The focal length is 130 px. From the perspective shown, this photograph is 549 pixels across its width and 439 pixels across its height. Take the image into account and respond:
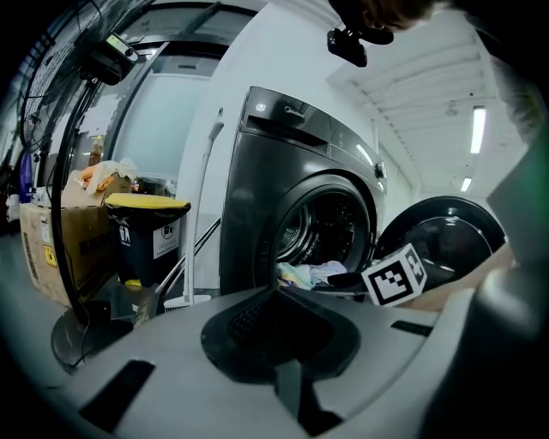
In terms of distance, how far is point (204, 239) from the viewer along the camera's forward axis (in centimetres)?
61.4

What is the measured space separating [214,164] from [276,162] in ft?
2.617

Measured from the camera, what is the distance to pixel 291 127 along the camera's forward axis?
0.232 meters

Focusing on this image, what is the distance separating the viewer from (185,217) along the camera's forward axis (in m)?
0.744

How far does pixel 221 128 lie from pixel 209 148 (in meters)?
0.101

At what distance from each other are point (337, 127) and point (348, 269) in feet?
1.605

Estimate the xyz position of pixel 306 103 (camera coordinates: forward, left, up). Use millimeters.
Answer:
(238, -82, 283)

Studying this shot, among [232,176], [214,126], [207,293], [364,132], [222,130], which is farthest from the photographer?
[364,132]

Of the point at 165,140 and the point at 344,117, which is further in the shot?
the point at 344,117

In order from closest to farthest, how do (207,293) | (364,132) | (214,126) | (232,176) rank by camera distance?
(232,176) → (214,126) → (207,293) → (364,132)

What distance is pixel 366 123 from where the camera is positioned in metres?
1.433

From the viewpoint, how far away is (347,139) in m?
0.287

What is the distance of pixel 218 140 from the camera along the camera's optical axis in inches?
32.04

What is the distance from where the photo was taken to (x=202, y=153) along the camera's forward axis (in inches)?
30.95

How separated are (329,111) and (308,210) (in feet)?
4.251

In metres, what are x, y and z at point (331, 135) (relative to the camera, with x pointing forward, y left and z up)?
(0.265, -0.144, 0.211)

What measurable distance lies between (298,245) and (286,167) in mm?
662

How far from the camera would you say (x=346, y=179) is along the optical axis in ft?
1.029

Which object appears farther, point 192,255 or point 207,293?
point 207,293

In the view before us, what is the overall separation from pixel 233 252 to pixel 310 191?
20.7 cm

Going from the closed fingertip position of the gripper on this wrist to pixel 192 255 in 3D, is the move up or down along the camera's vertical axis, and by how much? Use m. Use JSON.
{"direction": "down", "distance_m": 0.071}

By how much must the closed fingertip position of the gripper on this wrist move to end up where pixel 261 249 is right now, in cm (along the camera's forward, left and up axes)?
(14.7, 3.0, -0.3)

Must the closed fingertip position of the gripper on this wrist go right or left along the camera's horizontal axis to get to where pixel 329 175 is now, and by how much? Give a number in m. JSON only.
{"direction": "right", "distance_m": 0.131}

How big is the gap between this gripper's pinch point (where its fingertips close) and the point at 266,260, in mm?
163

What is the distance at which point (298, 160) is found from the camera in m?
0.245

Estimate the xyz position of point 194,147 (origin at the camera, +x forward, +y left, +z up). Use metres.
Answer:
(0.753, 0.546, 0.528)

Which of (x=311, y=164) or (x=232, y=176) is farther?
(x=311, y=164)
